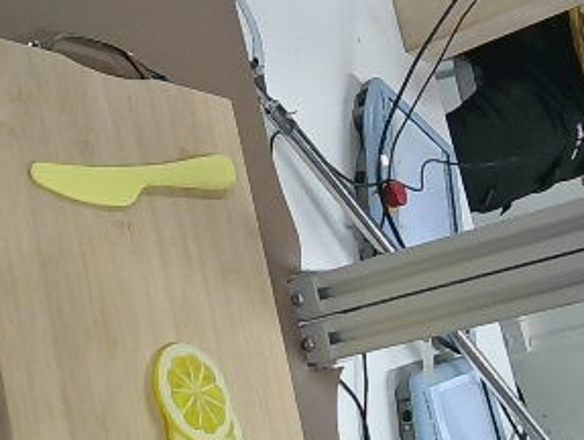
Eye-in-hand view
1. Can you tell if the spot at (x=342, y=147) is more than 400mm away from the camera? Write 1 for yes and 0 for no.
1
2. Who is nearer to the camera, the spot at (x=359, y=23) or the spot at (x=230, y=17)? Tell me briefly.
The spot at (x=230, y=17) is closer.
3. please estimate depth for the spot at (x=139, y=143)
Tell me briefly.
Roughly 553mm from the viewpoint.
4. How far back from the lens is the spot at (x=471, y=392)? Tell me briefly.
That's 1095mm.
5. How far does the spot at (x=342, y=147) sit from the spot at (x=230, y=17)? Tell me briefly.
361mm or so.
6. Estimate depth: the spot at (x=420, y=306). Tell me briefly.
I'd say 618mm.
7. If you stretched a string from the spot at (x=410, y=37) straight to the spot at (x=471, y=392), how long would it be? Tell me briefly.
Around 503mm.
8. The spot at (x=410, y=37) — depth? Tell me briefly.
That's 1307mm.
